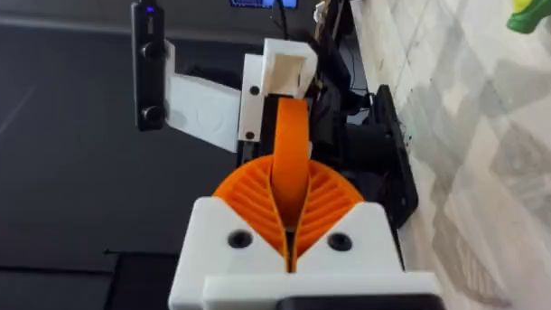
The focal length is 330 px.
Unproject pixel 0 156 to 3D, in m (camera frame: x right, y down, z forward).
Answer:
(-2.049, 0.013, 2.483)

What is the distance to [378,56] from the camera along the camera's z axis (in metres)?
0.531

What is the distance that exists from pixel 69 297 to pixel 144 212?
62.3cm

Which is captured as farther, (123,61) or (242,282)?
(123,61)

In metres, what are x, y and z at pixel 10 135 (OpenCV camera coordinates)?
(-2.064, -0.156, 2.591)

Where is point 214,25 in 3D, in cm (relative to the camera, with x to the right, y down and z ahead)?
(-64.2, -136.4, 346.2)

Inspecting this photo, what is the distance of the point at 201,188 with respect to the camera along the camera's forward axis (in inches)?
95.20

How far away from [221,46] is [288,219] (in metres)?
3.637

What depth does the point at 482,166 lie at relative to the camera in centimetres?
25.5

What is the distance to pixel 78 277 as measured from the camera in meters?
2.000

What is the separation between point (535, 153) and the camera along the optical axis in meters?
0.206

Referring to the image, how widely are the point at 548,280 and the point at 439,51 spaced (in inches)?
8.98

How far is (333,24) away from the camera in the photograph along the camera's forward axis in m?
1.451

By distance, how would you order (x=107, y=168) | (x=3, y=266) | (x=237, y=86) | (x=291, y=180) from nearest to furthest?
(x=291, y=180) < (x=237, y=86) < (x=3, y=266) < (x=107, y=168)

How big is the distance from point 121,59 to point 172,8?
28.35 inches

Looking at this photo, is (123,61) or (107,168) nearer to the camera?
(107,168)

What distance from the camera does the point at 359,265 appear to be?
12.8 centimetres

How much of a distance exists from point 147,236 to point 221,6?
2.302m

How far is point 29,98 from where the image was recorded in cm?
279.9

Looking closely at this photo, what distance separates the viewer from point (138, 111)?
343 millimetres

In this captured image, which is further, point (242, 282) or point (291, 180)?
point (291, 180)

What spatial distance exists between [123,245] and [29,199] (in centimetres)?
79.6

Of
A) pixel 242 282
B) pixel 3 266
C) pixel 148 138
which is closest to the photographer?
pixel 242 282
